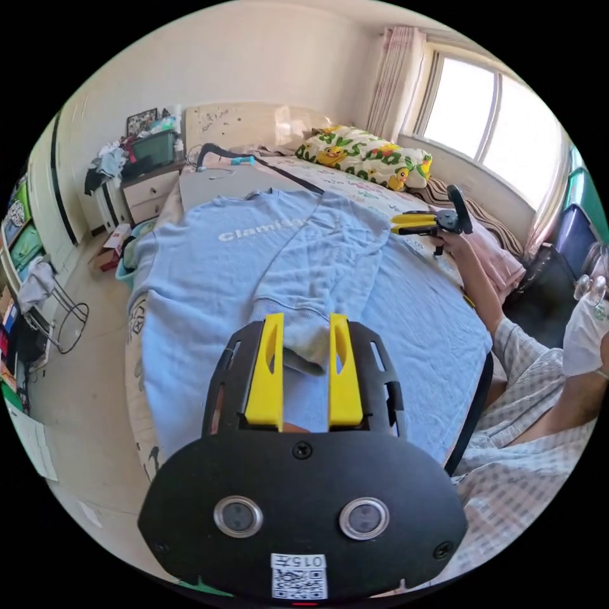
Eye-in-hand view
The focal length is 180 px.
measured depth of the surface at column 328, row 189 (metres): 0.770
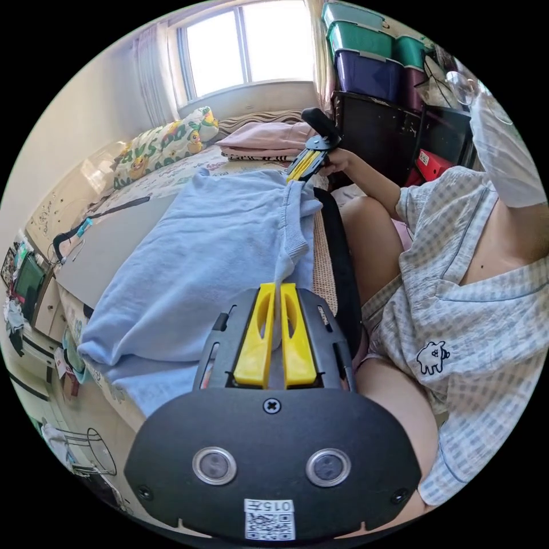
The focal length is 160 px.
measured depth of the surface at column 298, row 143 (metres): 0.569
